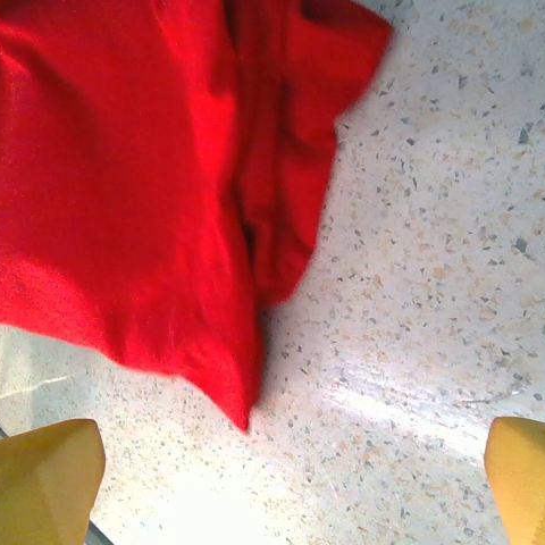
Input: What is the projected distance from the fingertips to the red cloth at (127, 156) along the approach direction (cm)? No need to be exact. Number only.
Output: 12
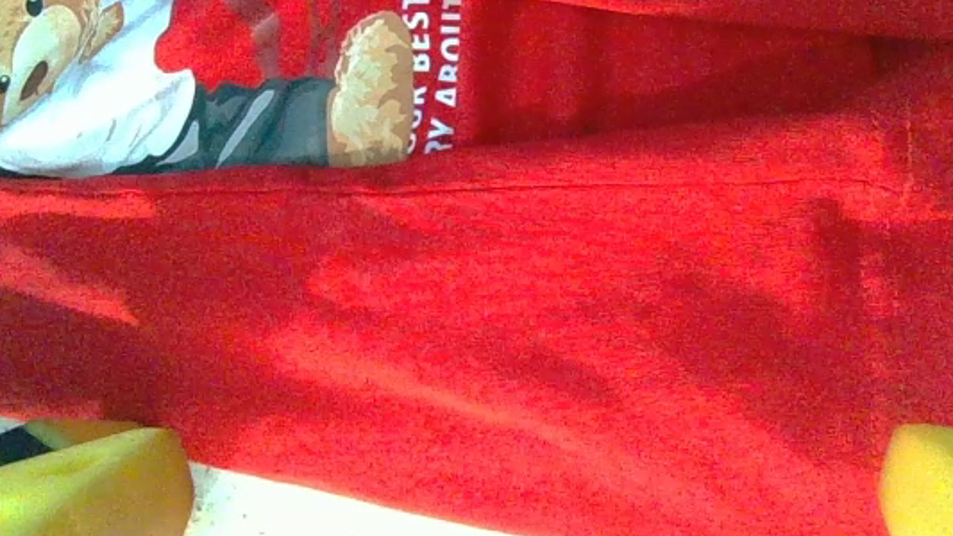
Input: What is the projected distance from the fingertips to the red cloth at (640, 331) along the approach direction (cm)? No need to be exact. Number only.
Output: 8
